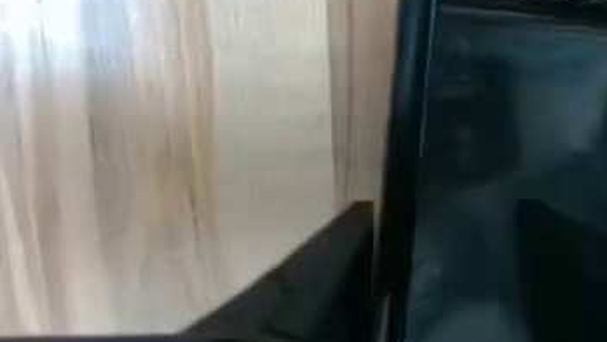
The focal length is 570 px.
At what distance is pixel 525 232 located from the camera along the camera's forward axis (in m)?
0.095

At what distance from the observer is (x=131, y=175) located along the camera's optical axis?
12.7 cm

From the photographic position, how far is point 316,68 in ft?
0.403

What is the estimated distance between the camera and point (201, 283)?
0.445 feet

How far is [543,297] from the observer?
0.087m

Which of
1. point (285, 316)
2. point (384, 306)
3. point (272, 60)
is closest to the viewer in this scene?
point (285, 316)

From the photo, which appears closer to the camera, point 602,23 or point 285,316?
point 285,316

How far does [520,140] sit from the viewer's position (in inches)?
5.15

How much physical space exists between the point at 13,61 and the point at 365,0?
0.071m

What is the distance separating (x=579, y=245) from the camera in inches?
3.12

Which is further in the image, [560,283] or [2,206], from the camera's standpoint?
[2,206]

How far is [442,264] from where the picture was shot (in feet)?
0.452

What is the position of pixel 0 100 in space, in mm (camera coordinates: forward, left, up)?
(121, 59, 14)

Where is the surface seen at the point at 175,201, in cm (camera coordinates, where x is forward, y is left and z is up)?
(12.9, 2.7, -0.6)

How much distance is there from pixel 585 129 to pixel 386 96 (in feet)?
0.170

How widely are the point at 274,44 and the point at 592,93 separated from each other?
0.253 feet

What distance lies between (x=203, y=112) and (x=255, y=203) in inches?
0.92

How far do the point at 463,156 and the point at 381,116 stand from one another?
2.2 centimetres

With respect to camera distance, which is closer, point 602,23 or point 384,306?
point 384,306

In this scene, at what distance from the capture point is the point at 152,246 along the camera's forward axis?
5.20 inches

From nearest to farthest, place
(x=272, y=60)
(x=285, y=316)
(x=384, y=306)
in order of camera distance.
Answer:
(x=285, y=316) → (x=384, y=306) → (x=272, y=60)

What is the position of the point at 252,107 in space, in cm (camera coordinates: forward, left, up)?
(12.4, 1.1, 1.4)

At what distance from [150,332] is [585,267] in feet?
0.330
